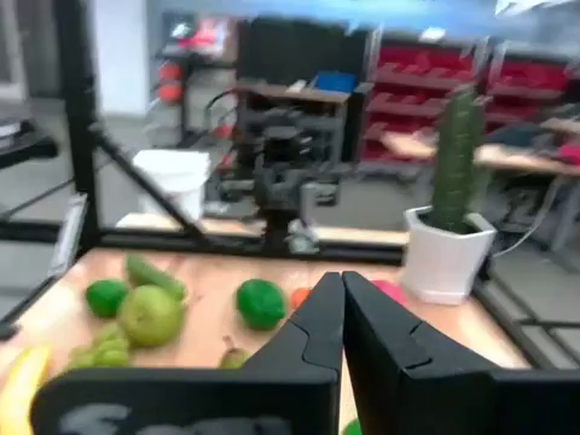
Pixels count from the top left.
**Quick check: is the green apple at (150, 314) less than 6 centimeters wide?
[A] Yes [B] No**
[B] No

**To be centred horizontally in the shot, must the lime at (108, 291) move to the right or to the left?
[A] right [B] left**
[A] right

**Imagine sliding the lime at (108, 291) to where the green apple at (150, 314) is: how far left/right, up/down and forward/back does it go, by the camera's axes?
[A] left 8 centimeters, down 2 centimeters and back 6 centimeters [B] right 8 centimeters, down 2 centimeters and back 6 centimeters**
[B] right 8 centimeters, down 2 centimeters and back 6 centimeters

